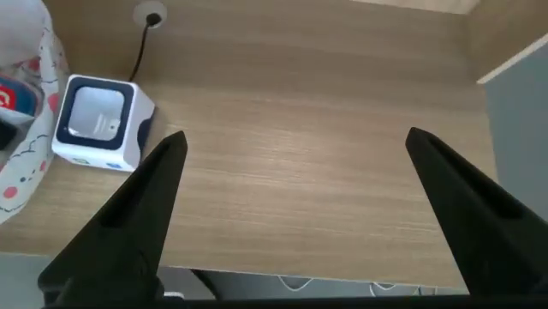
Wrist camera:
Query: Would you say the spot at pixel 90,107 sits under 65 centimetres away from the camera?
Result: yep
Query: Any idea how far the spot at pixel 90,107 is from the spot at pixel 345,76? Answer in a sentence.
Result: The distance of the spot at pixel 90,107 from the spot at pixel 345,76 is about 38.8 centimetres.
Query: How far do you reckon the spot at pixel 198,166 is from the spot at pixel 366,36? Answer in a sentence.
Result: The straight-line distance between the spot at pixel 198,166 and the spot at pixel 366,36 is 37.5 centimetres.
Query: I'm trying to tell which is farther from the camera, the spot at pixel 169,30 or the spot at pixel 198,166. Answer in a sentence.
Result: Measured from the camera, the farther of the spot at pixel 169,30 and the spot at pixel 198,166 is the spot at pixel 169,30.
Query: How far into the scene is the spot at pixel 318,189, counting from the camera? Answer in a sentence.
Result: Seen from the camera, the spot at pixel 318,189 lies at a depth of 42.2 centimetres.
